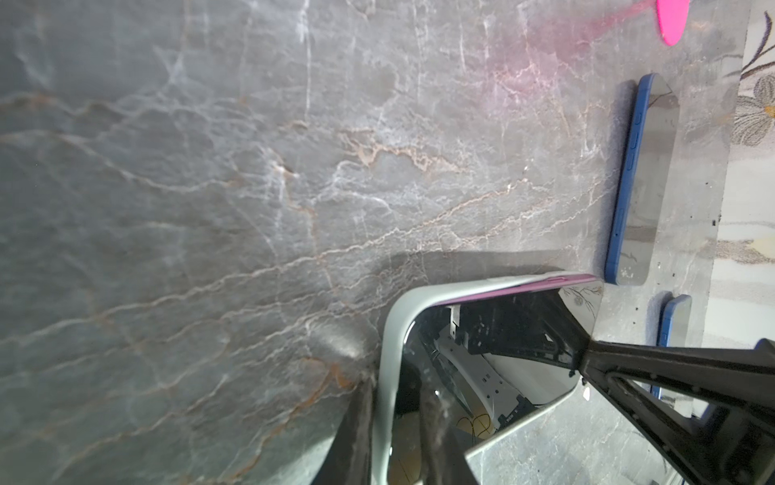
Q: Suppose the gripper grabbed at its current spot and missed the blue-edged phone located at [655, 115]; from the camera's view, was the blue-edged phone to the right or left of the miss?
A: right
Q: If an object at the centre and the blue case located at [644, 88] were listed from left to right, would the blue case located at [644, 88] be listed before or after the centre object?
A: after
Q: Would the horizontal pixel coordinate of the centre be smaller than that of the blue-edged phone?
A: yes
